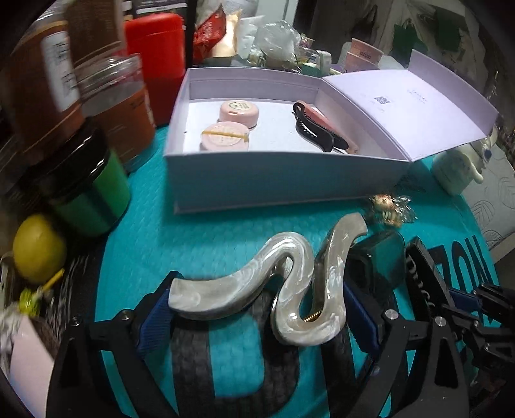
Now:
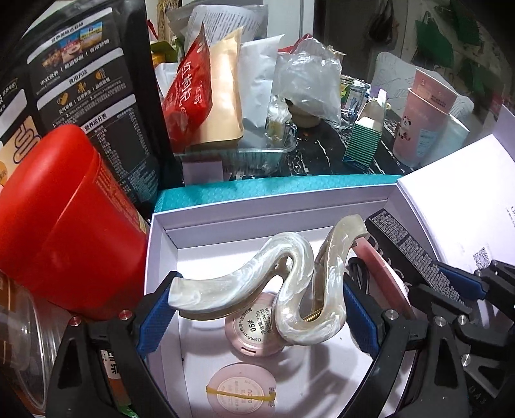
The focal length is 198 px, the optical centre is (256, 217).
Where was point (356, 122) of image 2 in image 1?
[304, 63]
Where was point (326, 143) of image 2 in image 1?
hidden
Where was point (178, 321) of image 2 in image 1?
[187, 120]
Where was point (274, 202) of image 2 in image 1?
[250, 71]
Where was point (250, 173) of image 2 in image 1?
hidden
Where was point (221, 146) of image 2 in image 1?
[222, 61]
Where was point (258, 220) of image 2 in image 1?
[241, 82]
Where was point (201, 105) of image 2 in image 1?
[217, 37]
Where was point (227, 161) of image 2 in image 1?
hidden
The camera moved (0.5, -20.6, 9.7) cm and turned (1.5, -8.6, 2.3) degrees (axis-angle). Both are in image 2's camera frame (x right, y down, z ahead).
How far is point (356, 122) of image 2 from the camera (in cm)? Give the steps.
Match in image 1: (304, 63)
Lens distortion: too large to triangulate
Estimated depth ~ 21.9 cm
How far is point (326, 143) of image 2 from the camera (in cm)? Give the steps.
Match in image 1: hidden, so can't triangulate
Estimated depth ~ 30.4 cm
